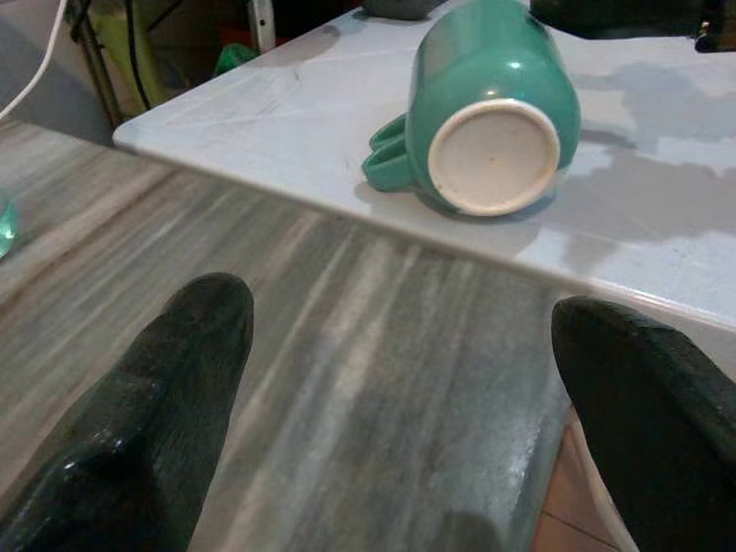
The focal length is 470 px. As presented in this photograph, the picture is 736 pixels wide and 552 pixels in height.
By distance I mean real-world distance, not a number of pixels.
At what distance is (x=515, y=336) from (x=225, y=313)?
127 millimetres

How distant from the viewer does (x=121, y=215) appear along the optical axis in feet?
0.813

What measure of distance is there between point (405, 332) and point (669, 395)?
0.122 metres

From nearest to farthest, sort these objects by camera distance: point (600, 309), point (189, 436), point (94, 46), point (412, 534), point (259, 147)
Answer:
point (189, 436)
point (600, 309)
point (412, 534)
point (259, 147)
point (94, 46)

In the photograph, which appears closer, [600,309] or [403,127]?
[600,309]

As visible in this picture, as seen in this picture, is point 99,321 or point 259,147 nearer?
point 99,321

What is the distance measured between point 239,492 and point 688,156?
0.956 ft

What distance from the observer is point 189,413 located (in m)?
0.065

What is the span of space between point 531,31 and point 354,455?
7.75 inches

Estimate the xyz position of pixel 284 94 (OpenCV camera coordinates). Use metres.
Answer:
(-0.070, -0.141, 0.371)

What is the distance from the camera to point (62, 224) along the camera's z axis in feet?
0.797

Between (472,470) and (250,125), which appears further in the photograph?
(250,125)

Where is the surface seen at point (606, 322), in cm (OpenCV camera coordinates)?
(4.1, 0.9, 8.1)

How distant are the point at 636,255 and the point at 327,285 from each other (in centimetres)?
14.0

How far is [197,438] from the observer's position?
2.70 inches

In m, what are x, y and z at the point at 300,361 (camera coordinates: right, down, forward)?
(-0.026, 0.033, 0.173)

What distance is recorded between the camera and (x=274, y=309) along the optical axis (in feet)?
0.633

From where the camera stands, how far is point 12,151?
306 millimetres

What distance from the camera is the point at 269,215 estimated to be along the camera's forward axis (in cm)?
24.3

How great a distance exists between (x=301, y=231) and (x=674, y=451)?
19.1cm

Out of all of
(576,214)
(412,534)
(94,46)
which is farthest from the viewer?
(94,46)

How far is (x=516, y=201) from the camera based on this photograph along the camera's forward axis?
215 mm

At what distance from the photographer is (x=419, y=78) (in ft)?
0.732
